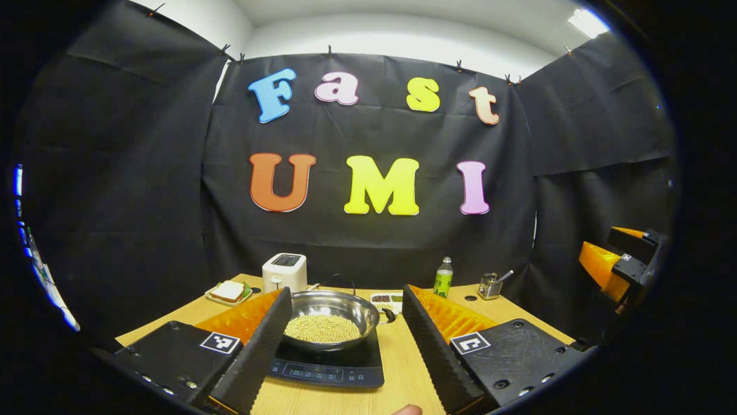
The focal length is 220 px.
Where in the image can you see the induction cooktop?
[327, 367]

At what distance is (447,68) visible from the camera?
1.01 metres

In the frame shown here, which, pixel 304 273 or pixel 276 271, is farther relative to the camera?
pixel 304 273

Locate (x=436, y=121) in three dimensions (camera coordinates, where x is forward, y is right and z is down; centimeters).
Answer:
(99.8, 35.2, -48.3)

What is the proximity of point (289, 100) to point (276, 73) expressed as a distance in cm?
22.7

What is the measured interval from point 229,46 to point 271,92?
0.57 meters

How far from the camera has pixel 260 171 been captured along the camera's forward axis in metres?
0.90

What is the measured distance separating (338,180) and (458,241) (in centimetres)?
64.0

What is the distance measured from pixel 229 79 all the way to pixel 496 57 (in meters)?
1.83

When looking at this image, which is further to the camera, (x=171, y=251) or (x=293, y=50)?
(x=293, y=50)

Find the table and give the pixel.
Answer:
(407, 371)

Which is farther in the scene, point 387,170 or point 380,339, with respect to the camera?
point 387,170

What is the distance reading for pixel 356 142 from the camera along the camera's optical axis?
37.68 inches

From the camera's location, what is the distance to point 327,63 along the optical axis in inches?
36.39

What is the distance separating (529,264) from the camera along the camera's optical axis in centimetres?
89.9

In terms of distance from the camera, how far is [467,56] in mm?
1045

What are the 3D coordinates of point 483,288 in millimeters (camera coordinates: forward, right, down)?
(734, 458, 369)

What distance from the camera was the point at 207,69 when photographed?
66.4cm

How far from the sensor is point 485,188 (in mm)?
989
